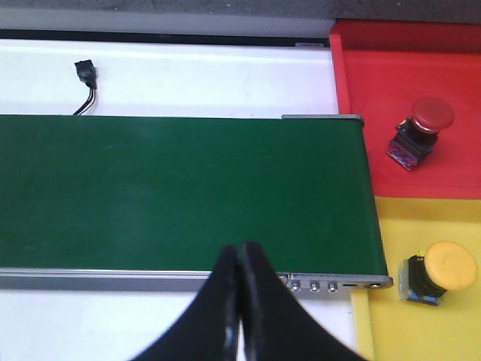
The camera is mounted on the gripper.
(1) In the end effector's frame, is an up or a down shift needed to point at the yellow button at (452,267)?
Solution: It's down.
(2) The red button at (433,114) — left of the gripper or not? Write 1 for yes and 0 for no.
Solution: 0
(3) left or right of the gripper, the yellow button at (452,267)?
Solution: Right for the yellow button at (452,267).
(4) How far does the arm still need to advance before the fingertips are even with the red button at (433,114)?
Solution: Around 0.25 metres to go.
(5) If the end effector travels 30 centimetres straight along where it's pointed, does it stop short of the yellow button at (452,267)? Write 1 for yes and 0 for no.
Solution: 0
